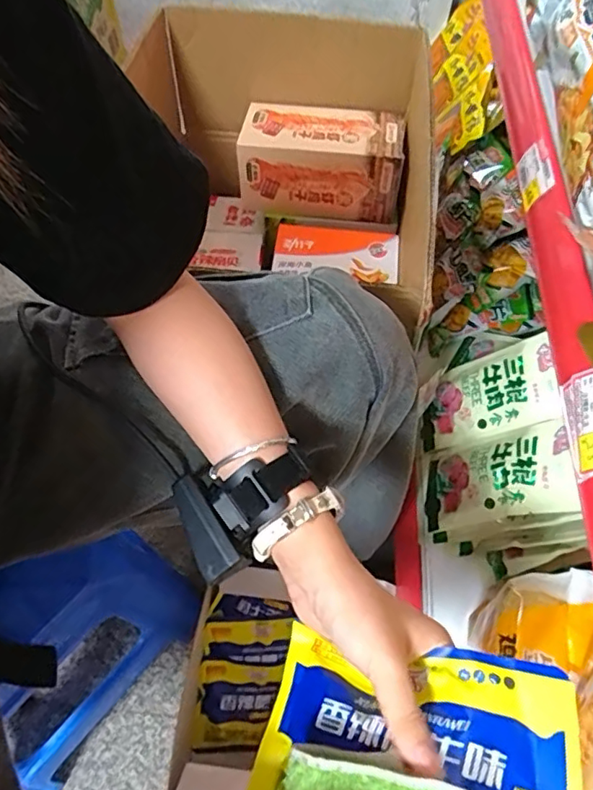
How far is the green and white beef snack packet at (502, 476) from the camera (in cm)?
62.8
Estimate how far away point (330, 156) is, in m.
0.754
